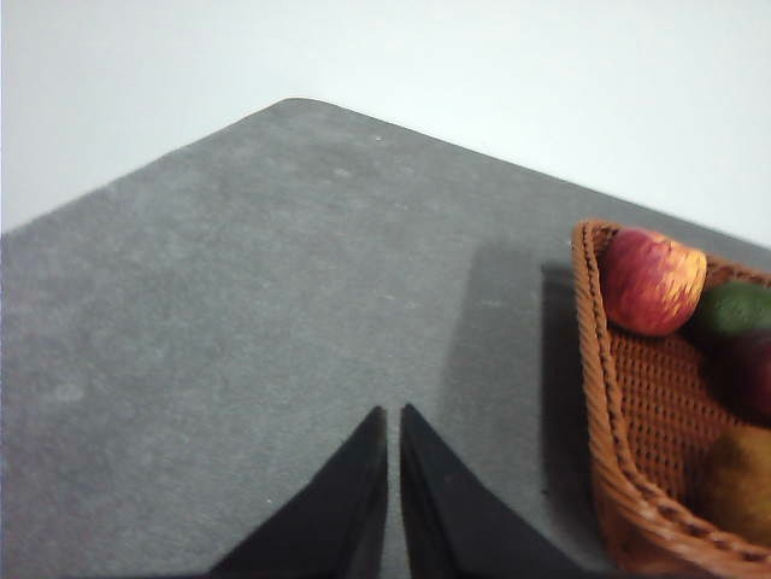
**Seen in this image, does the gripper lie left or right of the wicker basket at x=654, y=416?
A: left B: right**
A

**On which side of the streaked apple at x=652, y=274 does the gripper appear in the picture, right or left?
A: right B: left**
B

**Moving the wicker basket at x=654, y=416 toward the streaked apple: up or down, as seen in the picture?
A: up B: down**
A

